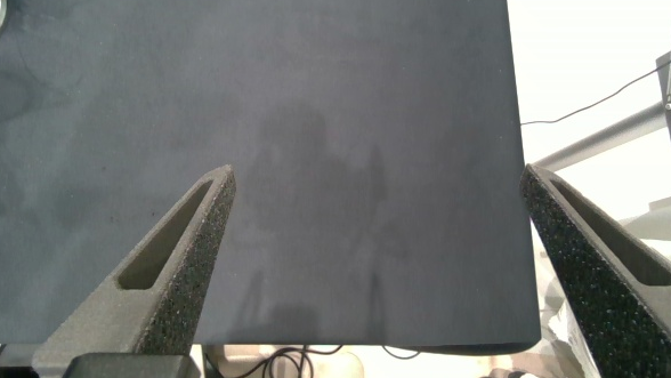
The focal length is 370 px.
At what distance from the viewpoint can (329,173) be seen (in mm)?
359

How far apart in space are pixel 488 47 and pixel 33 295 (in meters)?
0.505

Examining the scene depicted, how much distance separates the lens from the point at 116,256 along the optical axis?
0.308m

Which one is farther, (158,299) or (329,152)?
(329,152)

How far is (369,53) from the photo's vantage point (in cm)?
40.2

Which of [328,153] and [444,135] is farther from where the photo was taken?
[444,135]

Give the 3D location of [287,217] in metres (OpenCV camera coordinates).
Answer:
(-0.044, 0.026, 0.341)

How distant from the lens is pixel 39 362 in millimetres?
63

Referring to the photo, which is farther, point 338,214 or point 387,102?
point 387,102

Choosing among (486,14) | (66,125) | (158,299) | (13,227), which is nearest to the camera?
(158,299)

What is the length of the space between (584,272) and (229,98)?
0.335 metres

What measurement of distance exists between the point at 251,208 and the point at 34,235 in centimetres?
17.2

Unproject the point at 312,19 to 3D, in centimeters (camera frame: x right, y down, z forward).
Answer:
(-2.5, -18.2, 40.0)

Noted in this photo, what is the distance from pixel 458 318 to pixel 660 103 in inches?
22.65

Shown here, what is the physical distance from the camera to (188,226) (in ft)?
0.314

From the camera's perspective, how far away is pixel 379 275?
34.2 cm

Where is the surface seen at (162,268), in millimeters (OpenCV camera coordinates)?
(-41, 19, 88)

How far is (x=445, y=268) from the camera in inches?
13.96

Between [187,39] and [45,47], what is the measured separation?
12.3cm

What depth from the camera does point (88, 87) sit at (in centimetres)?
34.0

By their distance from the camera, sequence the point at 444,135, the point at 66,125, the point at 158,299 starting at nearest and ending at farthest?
the point at 158,299 < the point at 66,125 < the point at 444,135

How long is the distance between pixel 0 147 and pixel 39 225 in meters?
0.076

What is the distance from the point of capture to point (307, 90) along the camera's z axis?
0.378m
